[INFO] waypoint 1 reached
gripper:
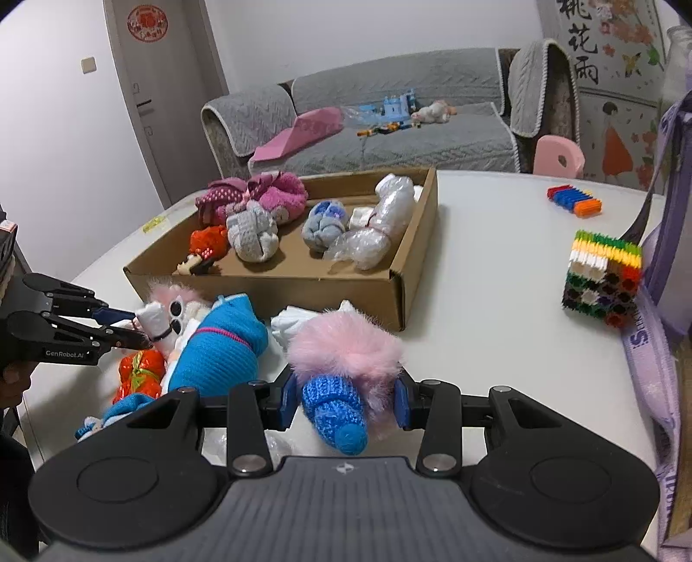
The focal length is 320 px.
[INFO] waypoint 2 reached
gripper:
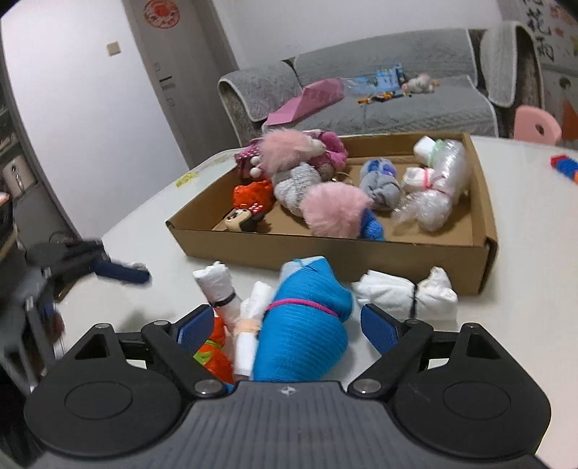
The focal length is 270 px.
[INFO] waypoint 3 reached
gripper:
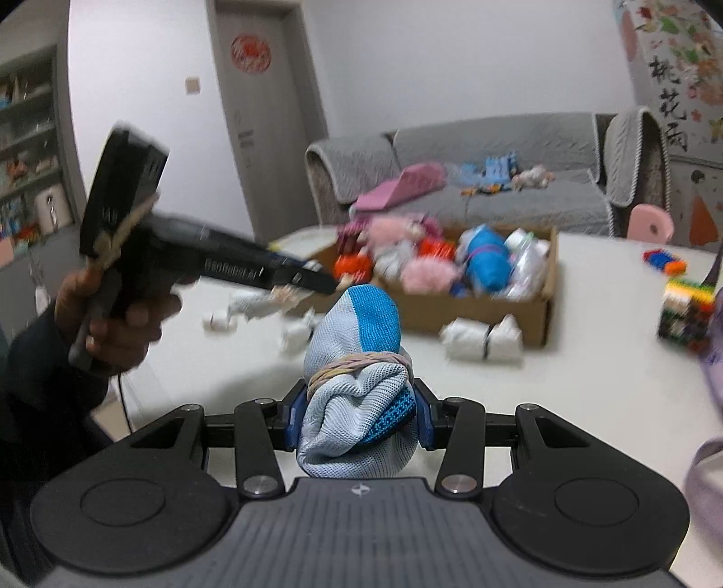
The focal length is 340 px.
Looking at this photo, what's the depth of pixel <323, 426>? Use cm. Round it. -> Roughly 11cm
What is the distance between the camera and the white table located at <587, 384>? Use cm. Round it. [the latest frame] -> Roughly 21cm
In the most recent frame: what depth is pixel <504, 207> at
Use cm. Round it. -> Roughly 114cm
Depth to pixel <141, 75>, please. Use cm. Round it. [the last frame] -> Roughly 109cm
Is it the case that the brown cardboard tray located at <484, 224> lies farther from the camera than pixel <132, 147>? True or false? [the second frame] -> False
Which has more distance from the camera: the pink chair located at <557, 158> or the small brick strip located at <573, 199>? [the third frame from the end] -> The pink chair
